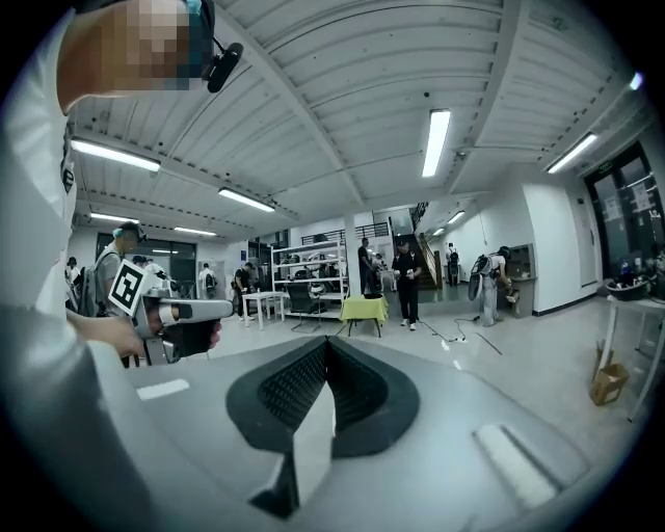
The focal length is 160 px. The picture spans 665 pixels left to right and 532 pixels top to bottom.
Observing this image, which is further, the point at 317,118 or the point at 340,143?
the point at 340,143

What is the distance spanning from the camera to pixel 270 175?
2679 millimetres

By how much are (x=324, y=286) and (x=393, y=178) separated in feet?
10.22

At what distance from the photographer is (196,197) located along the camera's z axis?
2.85 metres

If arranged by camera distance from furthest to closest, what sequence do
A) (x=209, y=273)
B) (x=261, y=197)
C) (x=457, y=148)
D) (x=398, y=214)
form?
(x=398, y=214) → (x=209, y=273) → (x=261, y=197) → (x=457, y=148)

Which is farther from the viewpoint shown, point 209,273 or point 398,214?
point 398,214

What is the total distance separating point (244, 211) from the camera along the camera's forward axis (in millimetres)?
4047

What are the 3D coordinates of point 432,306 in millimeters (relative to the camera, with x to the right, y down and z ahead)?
(2474, 1044, 3333)

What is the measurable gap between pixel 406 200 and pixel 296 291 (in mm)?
3502

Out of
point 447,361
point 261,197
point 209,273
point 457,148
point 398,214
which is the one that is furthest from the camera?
point 398,214

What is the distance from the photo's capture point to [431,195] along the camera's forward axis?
11.039 ft

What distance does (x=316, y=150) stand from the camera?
2.19 metres

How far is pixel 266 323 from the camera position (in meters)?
3.88

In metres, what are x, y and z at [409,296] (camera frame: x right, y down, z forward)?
(1.670, 0.711, 3.052)

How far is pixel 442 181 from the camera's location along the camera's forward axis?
302.2cm

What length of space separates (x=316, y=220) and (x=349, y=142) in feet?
8.90

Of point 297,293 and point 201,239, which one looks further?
point 201,239

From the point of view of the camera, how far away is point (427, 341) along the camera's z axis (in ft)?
7.11

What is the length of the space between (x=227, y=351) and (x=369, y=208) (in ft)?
14.84

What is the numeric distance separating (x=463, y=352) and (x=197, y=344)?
105.47 inches

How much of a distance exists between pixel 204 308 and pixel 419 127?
289.9cm

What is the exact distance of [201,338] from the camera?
0.612ft

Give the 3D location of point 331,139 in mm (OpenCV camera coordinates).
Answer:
(28, -1828, 1988)
